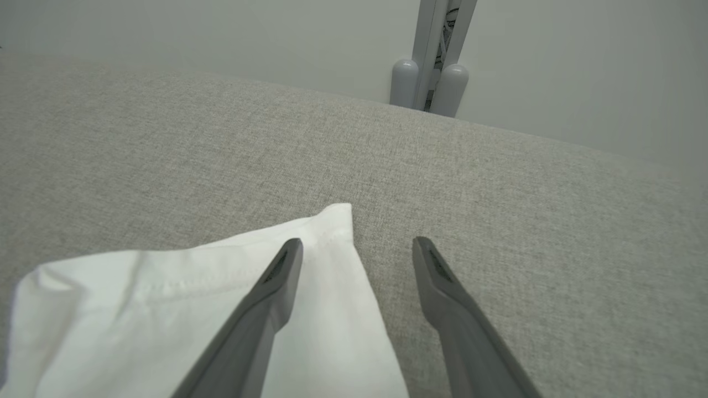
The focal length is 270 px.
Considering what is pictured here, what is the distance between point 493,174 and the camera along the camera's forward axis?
0.511ft

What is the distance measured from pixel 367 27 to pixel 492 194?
35.4 centimetres

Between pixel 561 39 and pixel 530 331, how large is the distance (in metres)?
0.39

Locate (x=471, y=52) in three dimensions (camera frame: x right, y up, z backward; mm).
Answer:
(165, 231, -375)

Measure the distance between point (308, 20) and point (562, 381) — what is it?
0.49 metres

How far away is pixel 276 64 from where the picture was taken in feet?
1.56

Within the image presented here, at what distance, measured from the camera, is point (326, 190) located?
0.481ft

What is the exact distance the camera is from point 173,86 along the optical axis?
208 mm

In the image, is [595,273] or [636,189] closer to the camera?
[595,273]

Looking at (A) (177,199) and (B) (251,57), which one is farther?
(B) (251,57)

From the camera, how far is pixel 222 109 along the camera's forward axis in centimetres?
19.0

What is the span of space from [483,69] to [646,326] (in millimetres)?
391

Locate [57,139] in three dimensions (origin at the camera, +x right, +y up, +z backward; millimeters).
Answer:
(-194, 52, -172)

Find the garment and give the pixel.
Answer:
(166, 309)

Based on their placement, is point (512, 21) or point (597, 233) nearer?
point (597, 233)

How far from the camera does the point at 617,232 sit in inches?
5.10

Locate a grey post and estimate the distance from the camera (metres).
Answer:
(431, 66), 0.401 metres

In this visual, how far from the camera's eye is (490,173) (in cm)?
15.6

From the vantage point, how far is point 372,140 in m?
0.17
